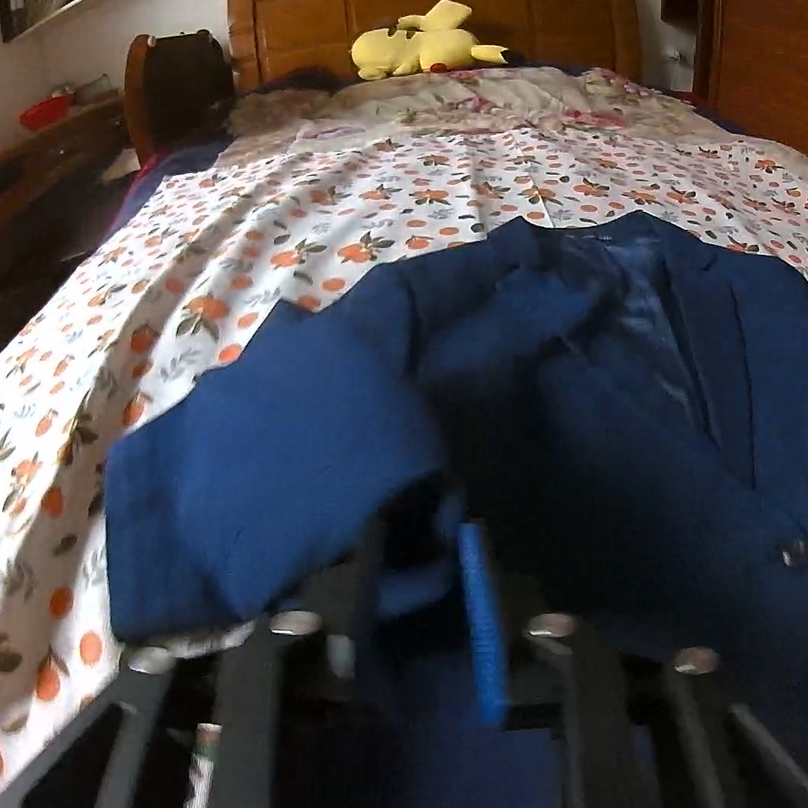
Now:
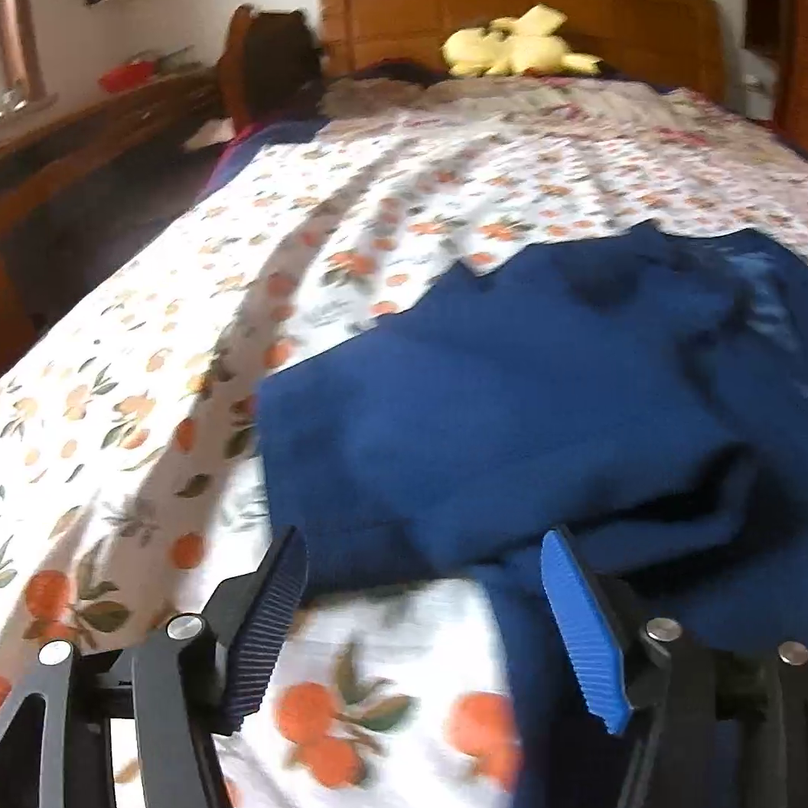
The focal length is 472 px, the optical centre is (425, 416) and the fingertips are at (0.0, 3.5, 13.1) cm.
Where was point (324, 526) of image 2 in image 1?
[150, 581]
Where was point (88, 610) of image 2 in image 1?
out of view
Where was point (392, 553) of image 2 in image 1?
[201, 604]
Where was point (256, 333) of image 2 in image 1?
[118, 393]
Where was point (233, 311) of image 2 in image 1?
[94, 375]
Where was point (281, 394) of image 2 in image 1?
[125, 458]
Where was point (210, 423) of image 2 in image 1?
[75, 487]
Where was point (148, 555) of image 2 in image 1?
[30, 608]
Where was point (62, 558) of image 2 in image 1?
out of view
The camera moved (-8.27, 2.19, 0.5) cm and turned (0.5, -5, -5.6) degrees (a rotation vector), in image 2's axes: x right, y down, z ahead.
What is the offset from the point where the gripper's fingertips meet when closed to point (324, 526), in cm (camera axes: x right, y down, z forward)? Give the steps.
Match in image 1: (150, 581)
Lens distortion: too large to triangulate
Depth by eye: about 20.4 cm
Right of the camera: about -4.5 cm
Down from the camera: about 4.9 cm
From the fingertips = (right, down, depth) - fingertips = (-4.5, 4.9, 20.4) - (0.0, 3.5, 13.1) = (-4.5, 1.4, 7.3) cm
Would the fingertips close on that exact spot? no
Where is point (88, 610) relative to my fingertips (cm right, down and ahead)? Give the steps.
Match in image 1: out of view, so can't triangulate
Depth by eye: about 16.1 cm
Right of the camera: about -15.4 cm
Down from the camera: about 8.8 cm
From the fingertips = (right, down, depth) - fingertips = (-15.4, 8.8, 16.1) - (0.0, 3.5, 13.1) = (-15.4, 5.3, 3.0) cm
Would the fingertips close on that exact spot? no
